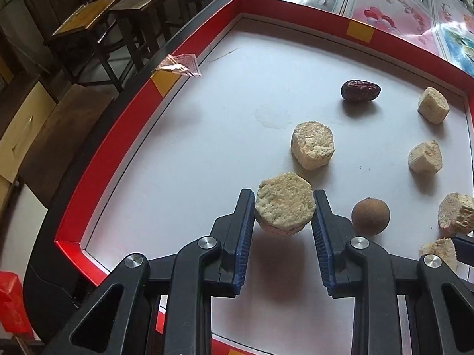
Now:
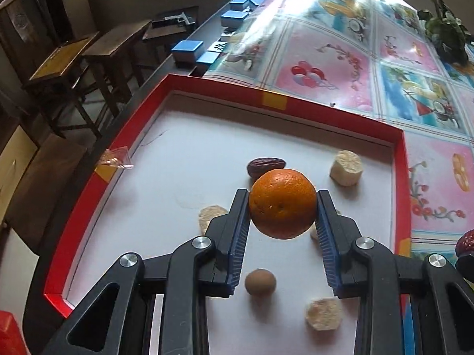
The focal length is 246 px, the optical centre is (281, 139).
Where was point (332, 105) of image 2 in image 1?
hidden
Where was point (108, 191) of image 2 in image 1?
[161, 107]
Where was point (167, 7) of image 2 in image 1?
out of view
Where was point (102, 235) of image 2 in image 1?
[148, 162]
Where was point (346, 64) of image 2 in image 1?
[412, 18]
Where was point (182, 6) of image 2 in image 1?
out of view
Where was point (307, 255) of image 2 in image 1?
[407, 189]
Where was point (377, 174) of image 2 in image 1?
[456, 118]
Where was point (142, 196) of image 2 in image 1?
[208, 114]
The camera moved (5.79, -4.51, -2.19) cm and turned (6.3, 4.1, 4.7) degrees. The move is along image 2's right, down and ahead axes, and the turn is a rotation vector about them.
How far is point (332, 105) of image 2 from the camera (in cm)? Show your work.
Same point in image 1: hidden, so can't triangulate
Estimated depth ≈ 29.4 cm
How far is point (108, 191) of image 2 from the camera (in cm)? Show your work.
Same point in image 1: (161, 107)
Lens distortion: too large to triangulate
Estimated depth ≈ 18.1 cm
